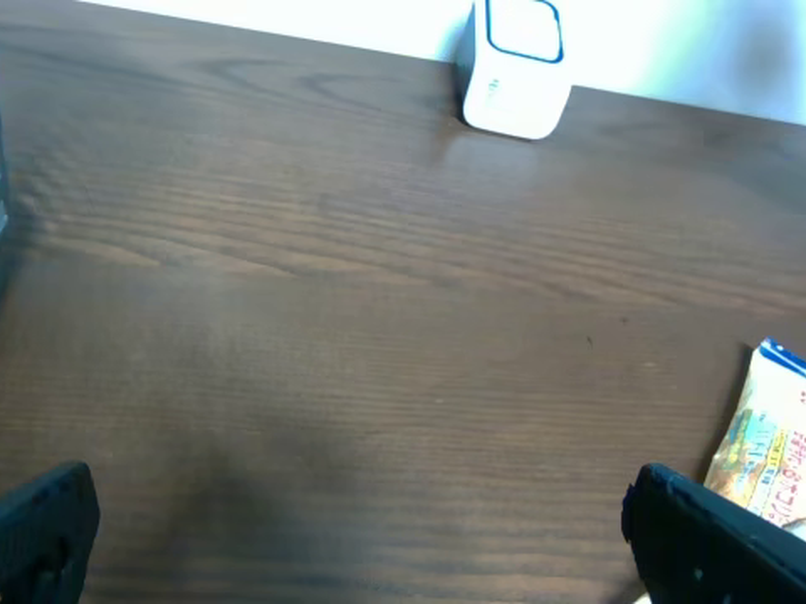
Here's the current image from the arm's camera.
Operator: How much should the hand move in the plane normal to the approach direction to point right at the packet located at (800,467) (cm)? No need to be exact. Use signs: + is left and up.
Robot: [-21, -11]
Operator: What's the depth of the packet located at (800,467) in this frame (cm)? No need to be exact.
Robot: 26
